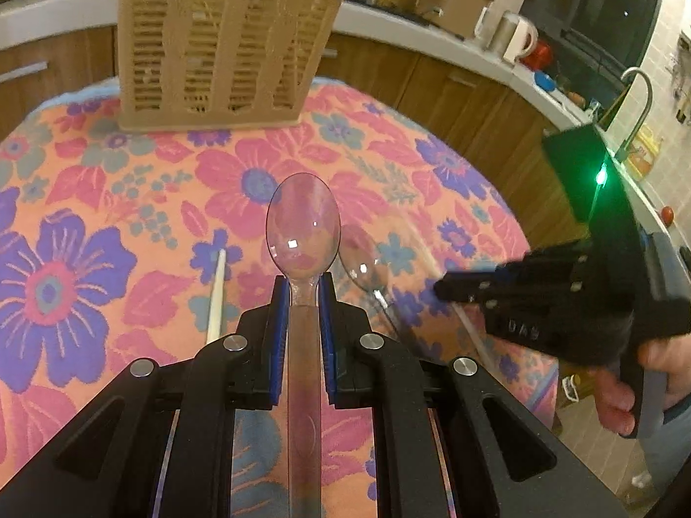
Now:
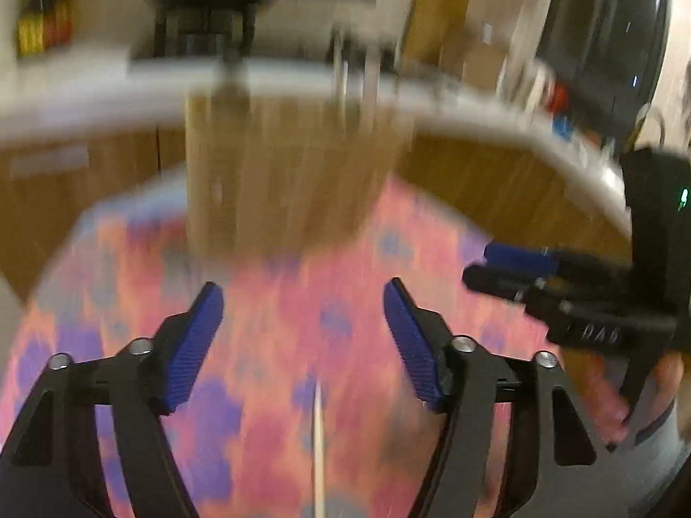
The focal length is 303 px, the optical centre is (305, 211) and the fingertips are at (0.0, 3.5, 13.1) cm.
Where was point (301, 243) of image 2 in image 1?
[230, 113]
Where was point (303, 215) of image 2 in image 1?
[232, 89]
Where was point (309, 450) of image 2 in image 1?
[204, 316]
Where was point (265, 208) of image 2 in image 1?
[191, 81]
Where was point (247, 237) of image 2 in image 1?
[172, 108]
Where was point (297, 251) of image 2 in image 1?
[226, 125]
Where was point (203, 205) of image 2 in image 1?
[129, 78]
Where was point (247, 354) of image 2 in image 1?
[150, 212]
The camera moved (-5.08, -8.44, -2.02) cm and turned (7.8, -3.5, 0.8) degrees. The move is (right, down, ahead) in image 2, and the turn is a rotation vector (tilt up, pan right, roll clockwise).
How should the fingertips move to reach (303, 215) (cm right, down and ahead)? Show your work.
Match in image 1: (232, 89)
Lens distortion: too large to triangulate
Depth by eye ≈ 26.8 cm
Right of the camera = (x − centre x) × depth ÷ focal length = (303 − 305) × 26.8 ÷ 303 = -0.2 cm
Down from the camera = (y − centre y) × depth ÷ focal length = (215 − 211) × 26.8 ÷ 303 = 0.4 cm
Offset = (right, down, depth) − fingertips = (-0.2, 0.4, 26.8) − (0.0, 3.5, 13.1) = (-0.2, -3.1, 13.7) cm
Between the fingers? no
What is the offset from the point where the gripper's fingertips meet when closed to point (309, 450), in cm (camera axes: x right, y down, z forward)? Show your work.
Match in image 1: (204, 316)
Lens distortion: too large to triangulate
Depth by eye ≈ 16.7 cm
Right of the camera ≈ 0.3 cm
Down from the camera ≈ 17.1 cm
Offset = (right, down, depth) − fingertips = (0.3, 17.1, 16.7) − (0.0, 3.5, 13.1) = (0.3, 13.6, 3.6) cm
Between the fingers? no
